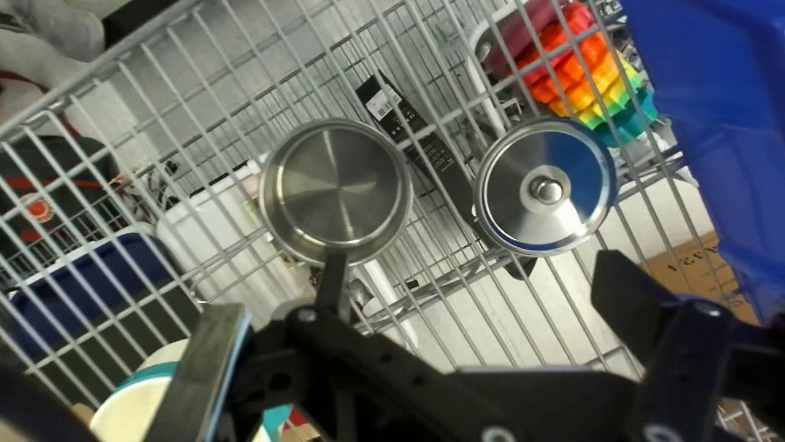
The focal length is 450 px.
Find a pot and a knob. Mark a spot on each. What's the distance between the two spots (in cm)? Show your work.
Pot: pixel (337, 187), depth ≈ 31.6 cm
Knob: pixel (547, 190), depth ≈ 31.7 cm
Offset in the image plane ≈ 14.8 cm
Depth offset = 31.7 - 31.6 = 0.1 cm
Straight-line distance = √(offset in the image plane² + depth offset²) = √(14.8² + 0.1²) = 14.8 cm
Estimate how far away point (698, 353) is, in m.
0.092
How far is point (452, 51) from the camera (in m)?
0.848
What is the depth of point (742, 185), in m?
0.263
